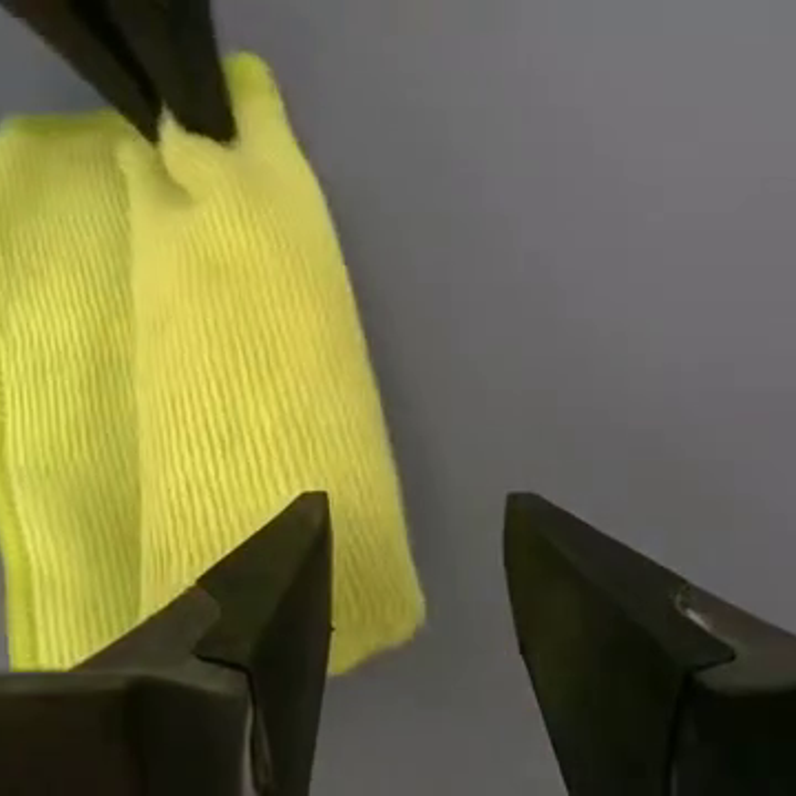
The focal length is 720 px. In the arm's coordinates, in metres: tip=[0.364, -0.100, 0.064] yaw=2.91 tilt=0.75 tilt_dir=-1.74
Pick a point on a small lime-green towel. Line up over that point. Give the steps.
Small lime-green towel: at (180, 396)
Going straight down, the gripper lands at: (412, 574)
Gap right in the picture ≈ -0.048 m
Gap up in the picture ≈ 0.036 m
Picture right, in the arm's axes = (cos(yaw), sin(yaw)) = (cos(2.91), sin(2.91)) = (-0.973, 0.230)
Picture up, in the arm's axes = (-sin(yaw), cos(yaw)) = (-0.230, -0.973)
Move = gap right × picture right + gap up × picture up = -0.048 × (-0.973, 0.230) + 0.036 × (-0.230, -0.973) = (0.038, -0.046) m
Target = tip + move = (0.364, -0.100) + (0.038, -0.046) = (0.402, -0.146) m
Length of the move = √(0.038² + (-0.046)²) = 0.060 m
Lined up before the move (within 0.02 m)? 0.060 ≥ 0.02, so no
